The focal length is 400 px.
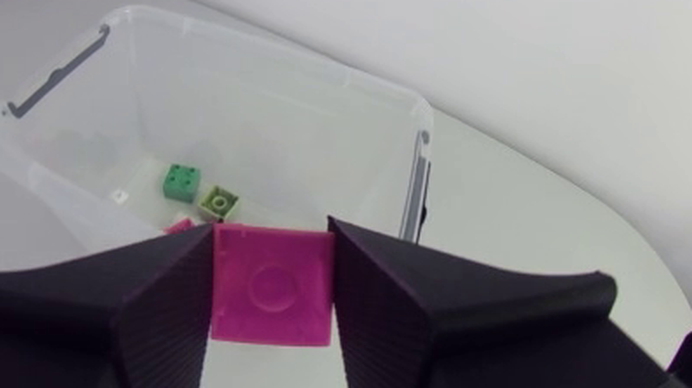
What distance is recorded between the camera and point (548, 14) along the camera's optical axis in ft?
1.388

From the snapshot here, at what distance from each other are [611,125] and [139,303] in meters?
0.623

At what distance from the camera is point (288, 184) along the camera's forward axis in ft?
1.253

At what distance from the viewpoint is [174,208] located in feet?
1.237

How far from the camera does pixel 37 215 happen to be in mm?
319

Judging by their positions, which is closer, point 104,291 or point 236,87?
point 104,291

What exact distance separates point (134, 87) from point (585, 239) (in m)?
0.608

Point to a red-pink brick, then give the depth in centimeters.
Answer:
(273, 288), 9.7 centimeters

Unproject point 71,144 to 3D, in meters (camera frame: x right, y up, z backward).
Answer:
(-0.229, 0.034, -0.273)

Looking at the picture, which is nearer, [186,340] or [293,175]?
[186,340]

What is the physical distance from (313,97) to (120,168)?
22.4 cm

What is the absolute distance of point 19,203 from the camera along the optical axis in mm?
318

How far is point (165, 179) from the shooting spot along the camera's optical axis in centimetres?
37.1

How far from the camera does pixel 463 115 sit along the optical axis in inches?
23.15

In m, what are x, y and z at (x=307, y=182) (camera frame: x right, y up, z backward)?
(-0.036, 0.011, -0.374)

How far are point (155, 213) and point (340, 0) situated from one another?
1.287 ft

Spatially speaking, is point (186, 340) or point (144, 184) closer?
point (186, 340)

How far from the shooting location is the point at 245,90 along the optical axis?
318 mm
